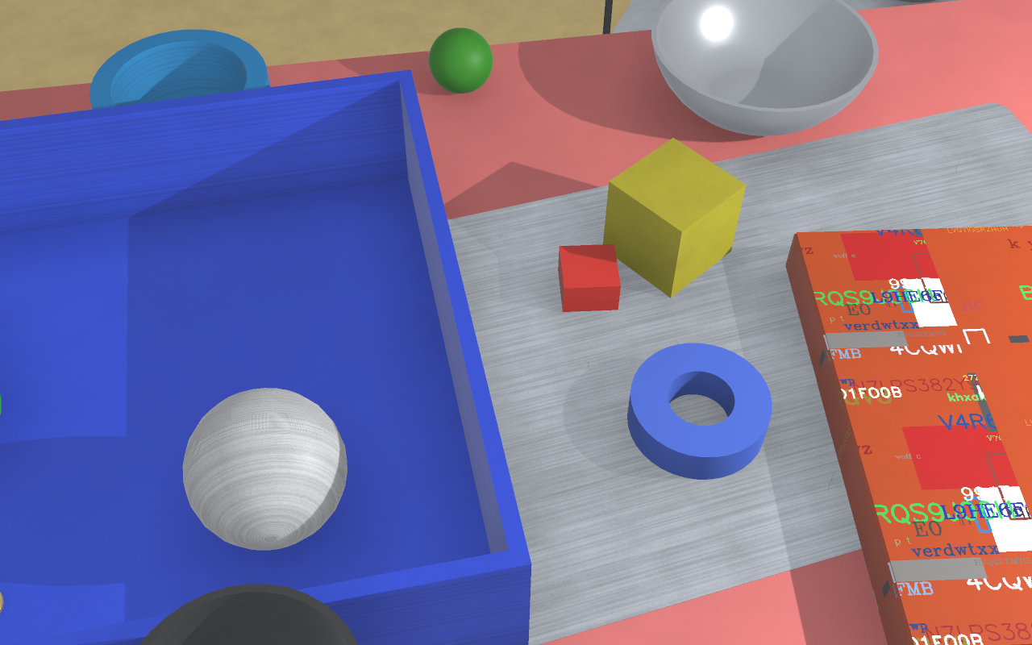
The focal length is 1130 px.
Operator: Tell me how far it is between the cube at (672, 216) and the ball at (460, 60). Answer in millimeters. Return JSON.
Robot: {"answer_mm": 189}
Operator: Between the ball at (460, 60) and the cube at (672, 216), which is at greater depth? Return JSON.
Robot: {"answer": "ball"}
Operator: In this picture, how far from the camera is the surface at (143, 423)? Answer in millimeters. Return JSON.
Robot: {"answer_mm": 548}
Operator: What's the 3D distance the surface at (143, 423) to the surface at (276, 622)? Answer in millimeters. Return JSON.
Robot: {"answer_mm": 186}
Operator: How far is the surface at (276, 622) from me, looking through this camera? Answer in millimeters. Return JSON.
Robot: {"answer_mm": 398}
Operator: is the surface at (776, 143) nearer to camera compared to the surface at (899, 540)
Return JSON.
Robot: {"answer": false}
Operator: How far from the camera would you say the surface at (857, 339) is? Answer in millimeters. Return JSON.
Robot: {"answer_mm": 555}
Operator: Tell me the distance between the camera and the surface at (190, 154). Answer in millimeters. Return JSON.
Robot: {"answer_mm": 612}
